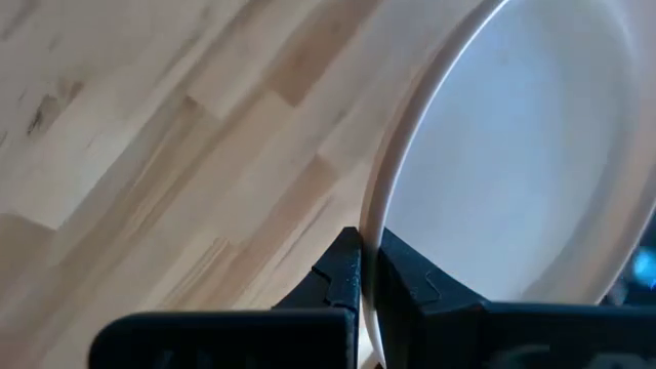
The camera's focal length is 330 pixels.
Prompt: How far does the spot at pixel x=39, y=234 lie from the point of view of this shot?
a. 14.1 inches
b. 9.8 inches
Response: b

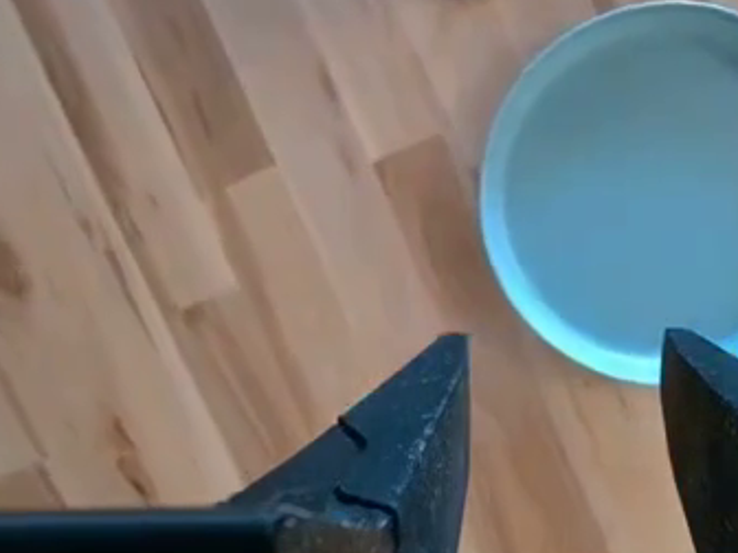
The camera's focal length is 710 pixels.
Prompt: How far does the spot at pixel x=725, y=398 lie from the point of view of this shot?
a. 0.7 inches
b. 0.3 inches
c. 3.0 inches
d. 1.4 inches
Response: c

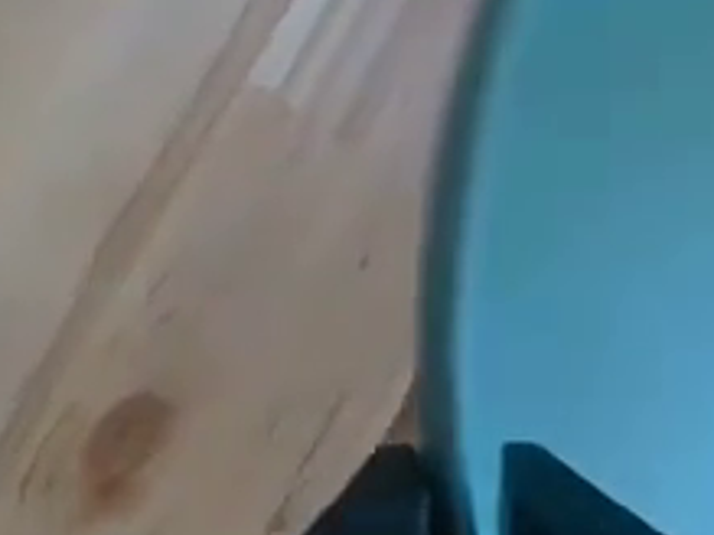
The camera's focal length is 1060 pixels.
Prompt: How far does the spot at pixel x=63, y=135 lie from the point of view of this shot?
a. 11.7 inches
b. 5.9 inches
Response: a

